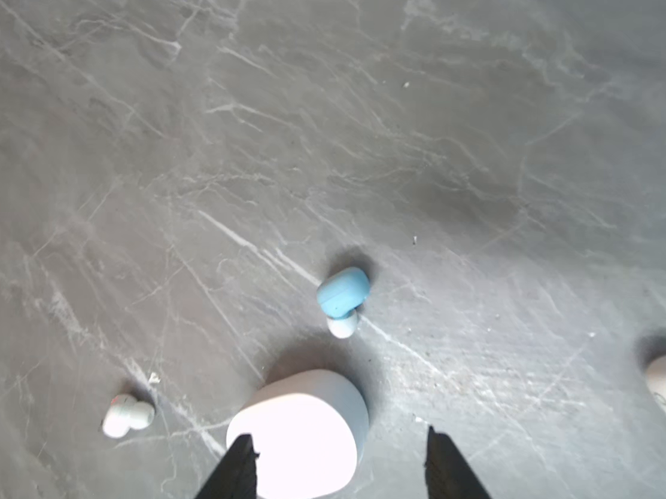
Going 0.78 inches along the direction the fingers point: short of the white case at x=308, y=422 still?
yes

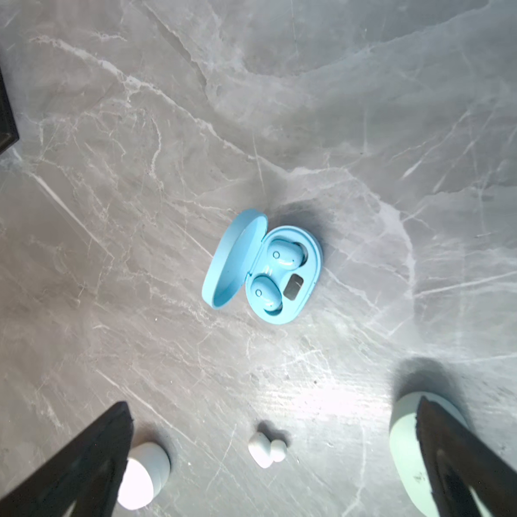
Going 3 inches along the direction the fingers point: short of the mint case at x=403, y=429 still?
no

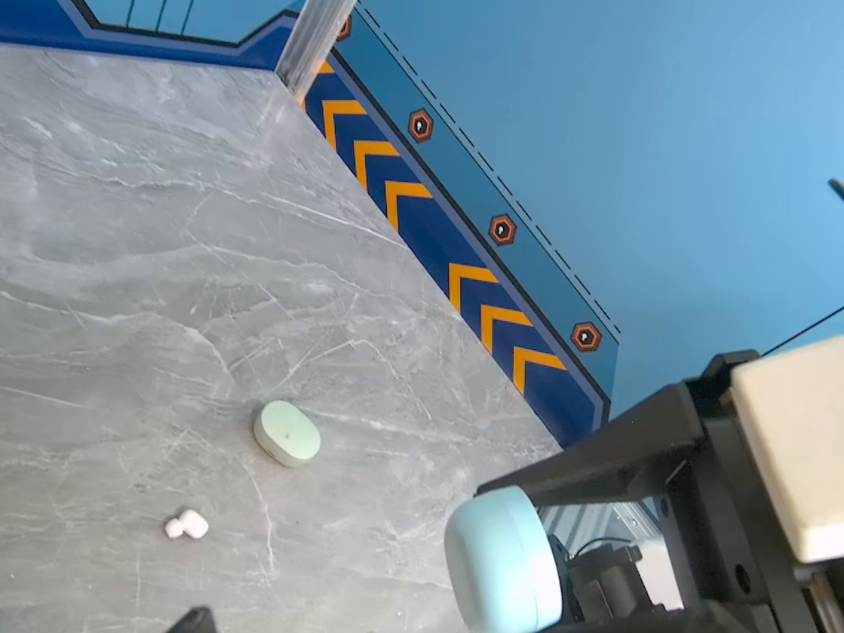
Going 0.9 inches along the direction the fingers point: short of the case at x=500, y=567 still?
yes

